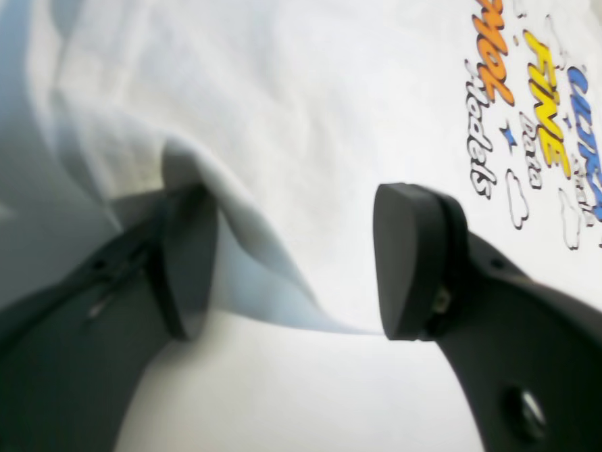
Measure how far point 294,247 and point 115,12 are from each other. [m] A rough figure will do.
approx. 0.09 meters

Distance, point 130,263 to point 44,227 (m)? A rough figure will do.
approx. 0.03 meters

whether point 140,329 is farther from the viewer than point 115,12
no

How much distance separates the camera from point 130,263 (m)? A rough figure will do.
approx. 0.08 meters

